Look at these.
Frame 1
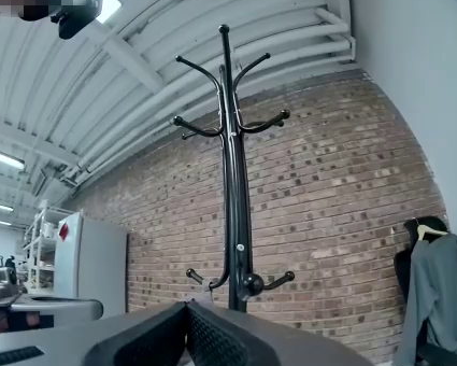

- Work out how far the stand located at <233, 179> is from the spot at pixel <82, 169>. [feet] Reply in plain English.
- It comes to 8.8ft.
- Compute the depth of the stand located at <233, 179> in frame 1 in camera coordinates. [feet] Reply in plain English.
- It's 1.1ft away.
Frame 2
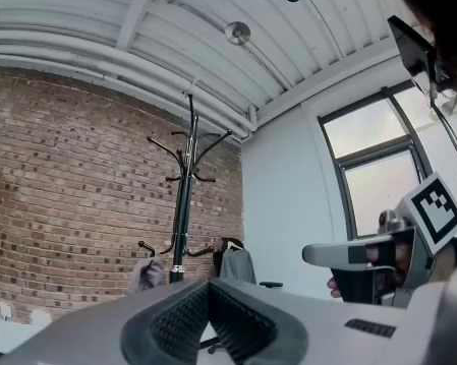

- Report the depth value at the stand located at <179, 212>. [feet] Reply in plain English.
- 1.8ft, roughly.
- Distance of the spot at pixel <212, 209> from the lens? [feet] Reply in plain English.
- The depth is 5.6ft.
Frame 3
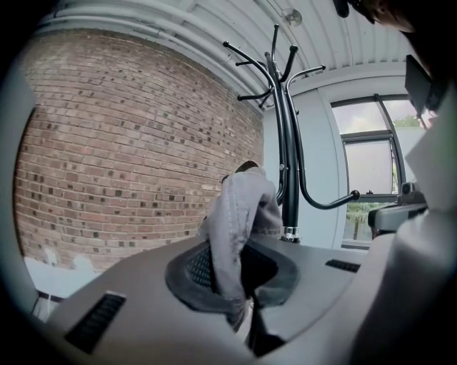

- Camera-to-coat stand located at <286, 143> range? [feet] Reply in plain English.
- I'd estimate 0.6ft.
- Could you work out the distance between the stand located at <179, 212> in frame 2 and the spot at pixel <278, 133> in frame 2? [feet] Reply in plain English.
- It's about 6.3ft.
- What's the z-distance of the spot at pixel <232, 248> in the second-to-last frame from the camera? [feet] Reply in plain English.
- Roughly 4.7ft.
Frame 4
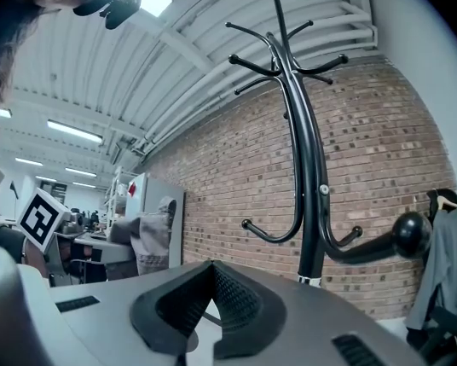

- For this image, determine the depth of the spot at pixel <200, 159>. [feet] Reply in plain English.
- I'd say 5.2ft.
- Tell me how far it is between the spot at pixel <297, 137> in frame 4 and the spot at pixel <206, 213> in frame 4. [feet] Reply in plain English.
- It's about 4.1ft.
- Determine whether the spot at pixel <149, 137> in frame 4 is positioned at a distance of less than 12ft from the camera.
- yes
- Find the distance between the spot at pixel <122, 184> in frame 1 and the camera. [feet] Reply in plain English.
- The depth is 5.8ft.
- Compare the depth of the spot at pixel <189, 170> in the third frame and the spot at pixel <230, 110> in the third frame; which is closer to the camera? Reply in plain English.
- Closer: the spot at pixel <189, 170> in the third frame
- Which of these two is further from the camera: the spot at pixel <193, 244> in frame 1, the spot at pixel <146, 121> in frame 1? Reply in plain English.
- The spot at pixel <146, 121> in frame 1 is further.
